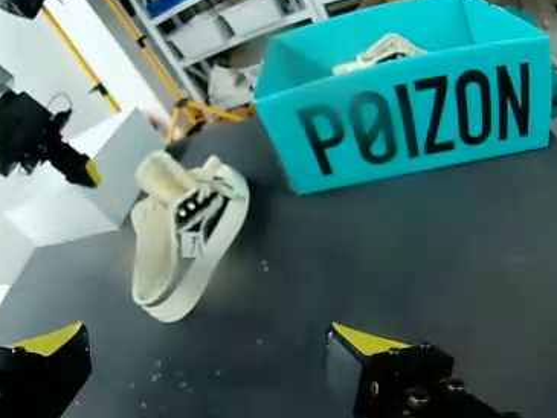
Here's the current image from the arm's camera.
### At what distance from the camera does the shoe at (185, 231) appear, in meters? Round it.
~0.40 m

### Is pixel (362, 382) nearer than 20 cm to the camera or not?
yes

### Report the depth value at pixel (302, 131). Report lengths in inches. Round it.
~15 in

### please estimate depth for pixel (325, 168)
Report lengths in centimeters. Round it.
~42 cm

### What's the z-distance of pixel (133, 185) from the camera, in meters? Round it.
~0.66 m

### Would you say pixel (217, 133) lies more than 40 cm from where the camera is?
yes

